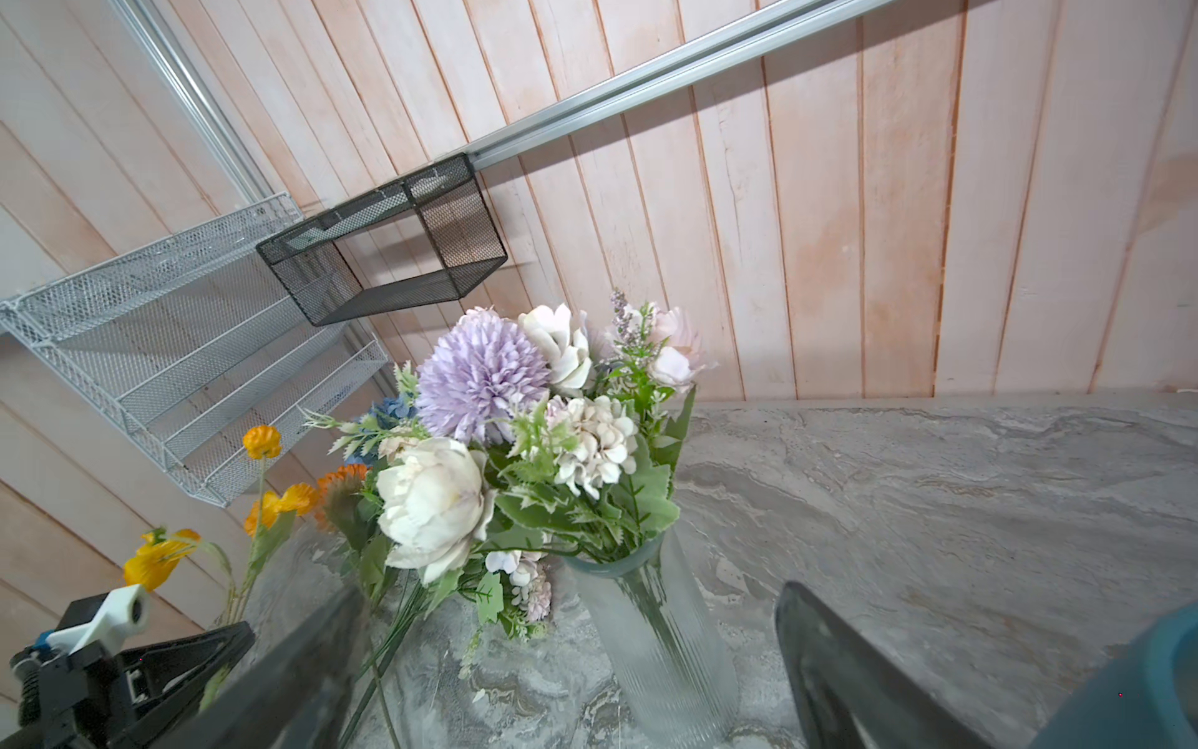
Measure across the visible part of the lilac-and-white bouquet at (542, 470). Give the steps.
Real size ≈ 13.5 cm
Endpoints: (450, 330), (602, 562)
Size in the image = √((602 - 450)² + (562 - 330)²) = 277 px
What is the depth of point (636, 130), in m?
0.461
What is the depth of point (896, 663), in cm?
29.5
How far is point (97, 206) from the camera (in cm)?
57.3
